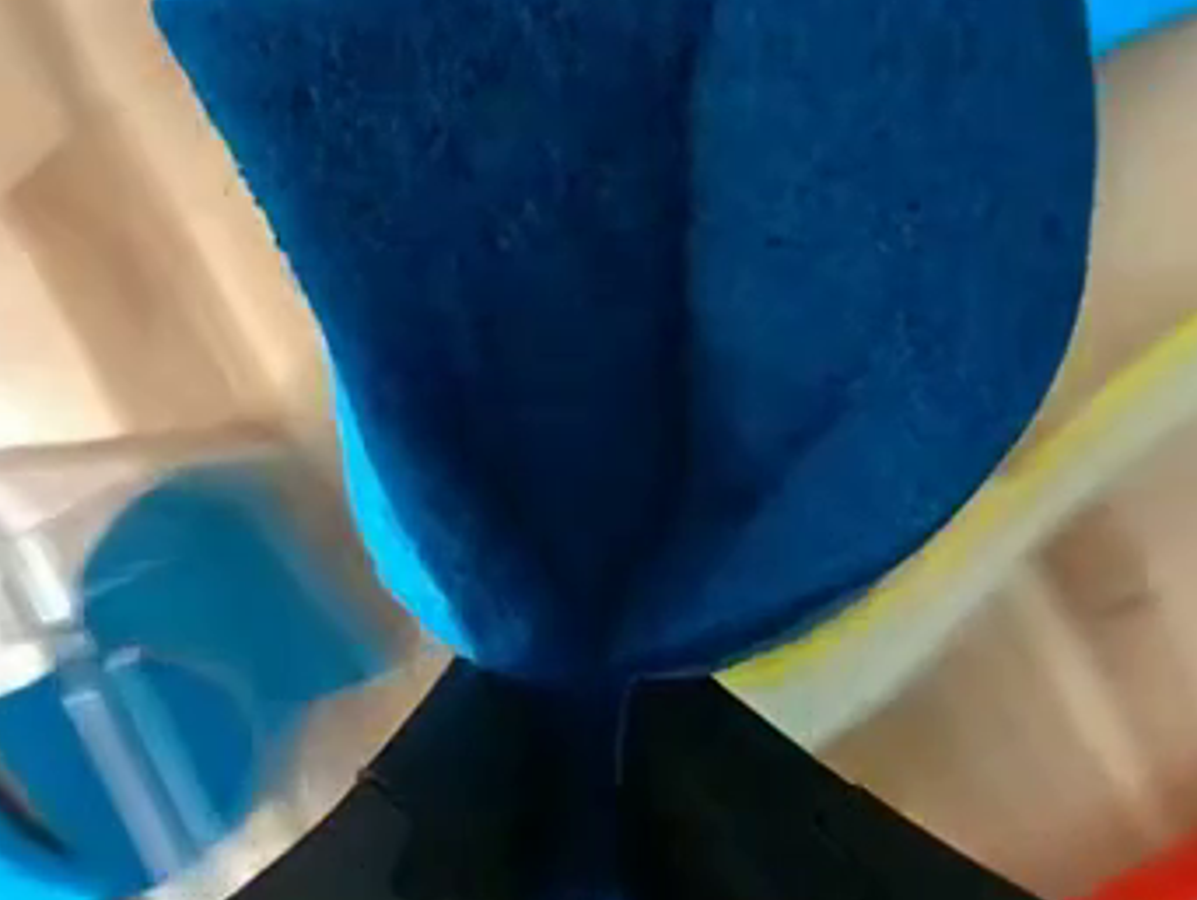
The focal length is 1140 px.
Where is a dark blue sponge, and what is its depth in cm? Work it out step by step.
Position in the image: (659, 145)
Edge pixels: (321, 318), (1081, 254)
Size in pixels = √((1081 - 321)² + (318 - 254)²) = 763 px
Physical size ≈ 6.1 cm
Distance = focal length · physical size / size in pixels = 1140 · 6.1 / 763 = 9.1 cm
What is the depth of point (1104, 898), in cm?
20.7
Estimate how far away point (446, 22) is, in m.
0.078
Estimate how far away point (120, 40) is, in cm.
25.6
